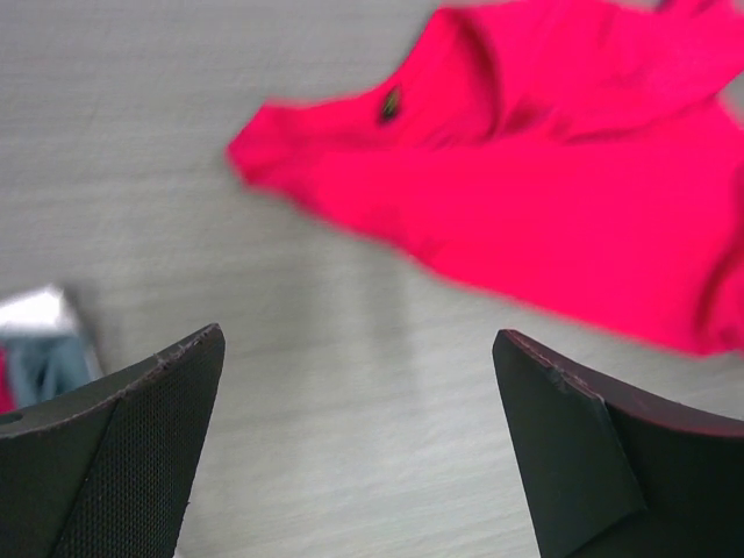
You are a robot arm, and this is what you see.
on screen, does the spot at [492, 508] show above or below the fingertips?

below

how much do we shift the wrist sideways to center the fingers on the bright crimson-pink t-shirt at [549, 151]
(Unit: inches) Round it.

right by 5 inches

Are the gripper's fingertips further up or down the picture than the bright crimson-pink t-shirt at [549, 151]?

down

